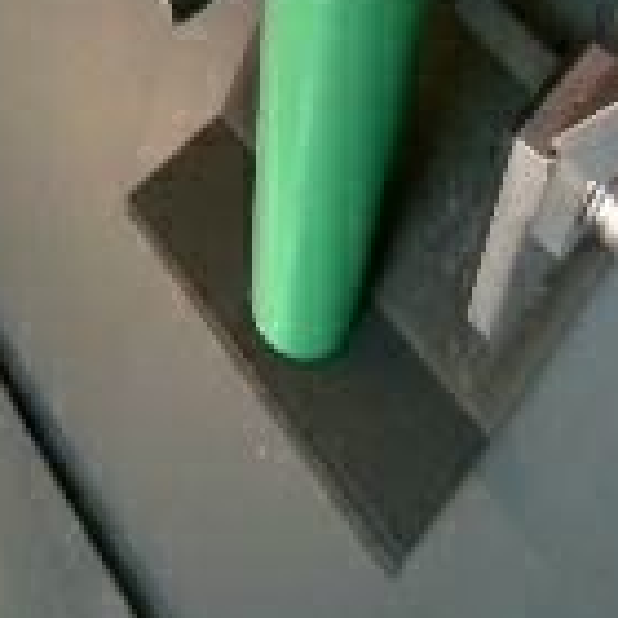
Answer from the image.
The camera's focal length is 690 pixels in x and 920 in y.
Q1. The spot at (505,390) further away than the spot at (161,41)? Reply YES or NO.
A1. NO.

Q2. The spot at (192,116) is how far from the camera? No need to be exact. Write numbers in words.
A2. Twenty-five centimetres.

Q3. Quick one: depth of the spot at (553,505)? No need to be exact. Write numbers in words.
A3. Twenty centimetres.

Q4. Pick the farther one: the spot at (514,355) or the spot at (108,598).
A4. The spot at (108,598).

